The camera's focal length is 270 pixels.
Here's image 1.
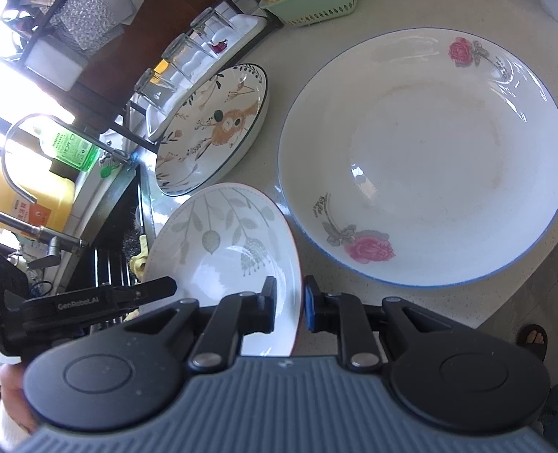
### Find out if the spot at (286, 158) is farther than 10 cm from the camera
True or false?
true

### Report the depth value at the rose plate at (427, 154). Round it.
17 cm

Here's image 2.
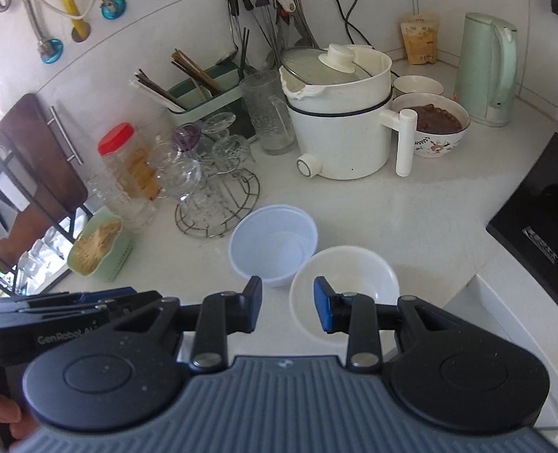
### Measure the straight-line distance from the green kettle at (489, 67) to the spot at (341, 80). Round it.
38 cm

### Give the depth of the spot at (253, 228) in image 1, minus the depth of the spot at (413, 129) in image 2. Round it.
-12 cm

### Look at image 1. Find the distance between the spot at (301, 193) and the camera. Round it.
19 cm

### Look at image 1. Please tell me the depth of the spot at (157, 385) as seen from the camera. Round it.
4 cm

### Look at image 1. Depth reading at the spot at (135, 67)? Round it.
34 cm

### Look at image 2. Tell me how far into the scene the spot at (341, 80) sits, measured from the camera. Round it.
31 cm

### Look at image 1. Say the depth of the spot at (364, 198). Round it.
19 cm

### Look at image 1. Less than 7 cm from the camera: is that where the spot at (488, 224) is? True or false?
false

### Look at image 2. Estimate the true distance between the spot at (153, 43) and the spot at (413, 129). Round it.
53 cm

